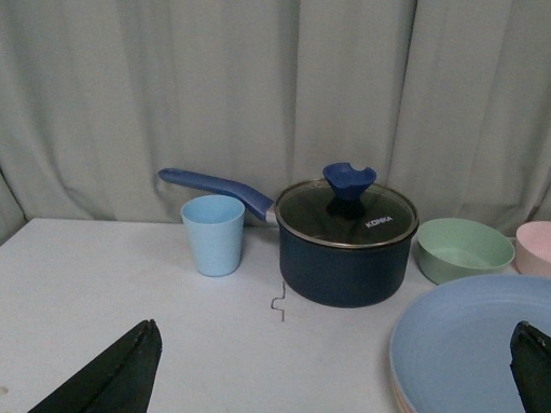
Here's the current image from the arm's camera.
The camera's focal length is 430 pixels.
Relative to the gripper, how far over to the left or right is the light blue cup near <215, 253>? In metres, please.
From here, 0.096 metres left.
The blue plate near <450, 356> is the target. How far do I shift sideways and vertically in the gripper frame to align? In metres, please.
You'd move 0.152 metres right and 0.248 metres down.
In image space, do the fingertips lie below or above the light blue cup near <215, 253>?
The fingertips appear below the light blue cup near <215, 253> in the picture.
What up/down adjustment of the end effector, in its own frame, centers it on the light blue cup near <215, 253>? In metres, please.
It's 0.213 metres down in the gripper's frame.
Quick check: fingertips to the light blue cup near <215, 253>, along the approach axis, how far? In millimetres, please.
Roughly 364 millimetres.
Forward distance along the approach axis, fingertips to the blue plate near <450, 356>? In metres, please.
0.229 metres in the pointing direction.
